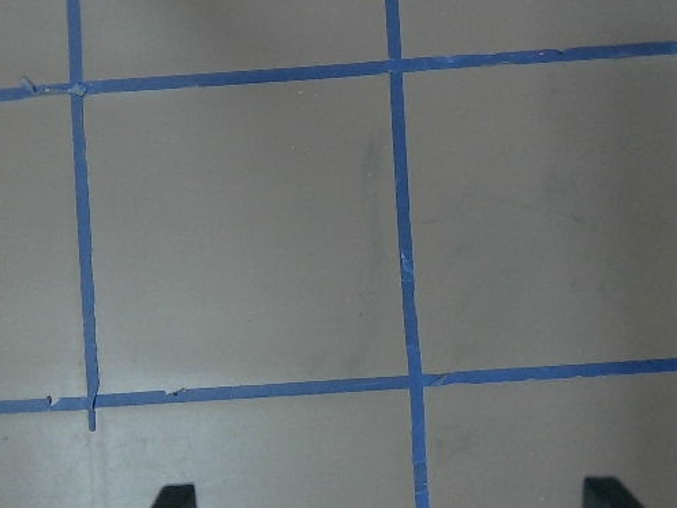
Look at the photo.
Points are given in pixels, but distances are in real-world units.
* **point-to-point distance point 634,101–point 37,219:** 46.2 cm.
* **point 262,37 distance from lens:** 48.5 cm.
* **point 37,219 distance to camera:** 48.6 cm.
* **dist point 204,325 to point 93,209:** 12.2 cm.
